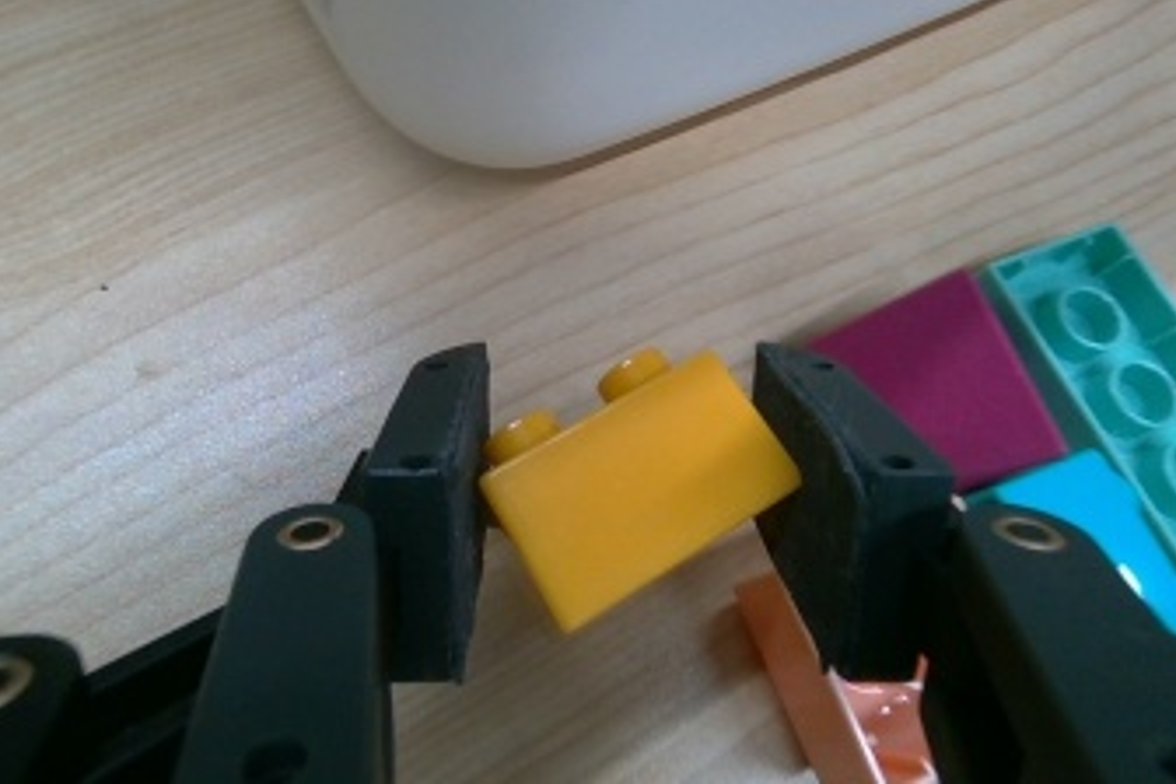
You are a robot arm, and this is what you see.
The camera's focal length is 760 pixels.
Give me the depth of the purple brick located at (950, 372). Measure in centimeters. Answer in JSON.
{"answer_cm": 11.6}
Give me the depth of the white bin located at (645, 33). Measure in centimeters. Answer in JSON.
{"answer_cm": 11.7}
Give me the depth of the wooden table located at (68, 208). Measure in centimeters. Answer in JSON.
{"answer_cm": 13.8}
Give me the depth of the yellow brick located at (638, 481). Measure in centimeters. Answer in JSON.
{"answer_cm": 8.6}
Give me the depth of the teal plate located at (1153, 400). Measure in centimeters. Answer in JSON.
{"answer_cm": 13.9}
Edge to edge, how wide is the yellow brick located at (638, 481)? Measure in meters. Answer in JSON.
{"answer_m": 0.019}
